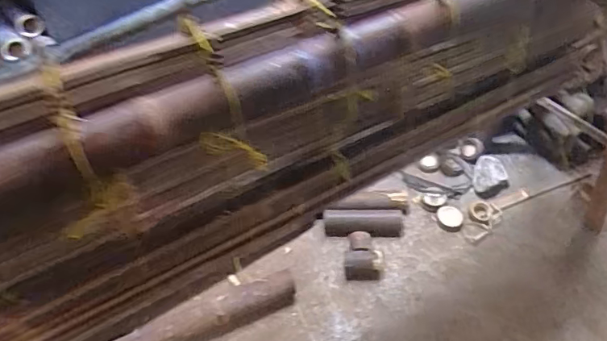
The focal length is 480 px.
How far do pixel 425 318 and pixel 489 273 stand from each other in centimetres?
25.2

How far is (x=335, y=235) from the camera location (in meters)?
1.549

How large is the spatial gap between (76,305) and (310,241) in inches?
32.58

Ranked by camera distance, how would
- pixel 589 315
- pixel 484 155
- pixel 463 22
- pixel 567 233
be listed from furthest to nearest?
pixel 484 155, pixel 567 233, pixel 589 315, pixel 463 22

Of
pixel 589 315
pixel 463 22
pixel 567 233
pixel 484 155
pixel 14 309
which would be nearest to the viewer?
pixel 14 309

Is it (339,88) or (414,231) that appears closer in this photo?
(339,88)

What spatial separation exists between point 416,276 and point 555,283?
1.329ft

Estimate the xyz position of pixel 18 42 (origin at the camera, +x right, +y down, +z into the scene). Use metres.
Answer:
(-0.853, -0.390, 1.453)

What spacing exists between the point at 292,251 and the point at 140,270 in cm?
74.0

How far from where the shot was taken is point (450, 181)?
65.37 inches

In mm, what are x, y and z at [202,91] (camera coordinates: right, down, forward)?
(-130, -105, 623)

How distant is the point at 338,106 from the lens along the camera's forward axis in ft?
2.833

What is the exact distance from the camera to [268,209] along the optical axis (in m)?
0.915

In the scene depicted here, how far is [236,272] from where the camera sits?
147.7cm

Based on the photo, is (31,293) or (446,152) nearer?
(31,293)

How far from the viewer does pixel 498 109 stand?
1.092m

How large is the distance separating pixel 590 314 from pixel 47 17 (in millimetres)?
1780

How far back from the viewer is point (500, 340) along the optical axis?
1338 millimetres

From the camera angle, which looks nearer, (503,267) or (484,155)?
(503,267)

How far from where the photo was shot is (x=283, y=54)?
0.669 meters

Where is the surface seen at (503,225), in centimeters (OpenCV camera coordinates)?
(65.1, 17.4, 153.6)

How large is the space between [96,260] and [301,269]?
0.763m

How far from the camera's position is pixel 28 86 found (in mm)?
624
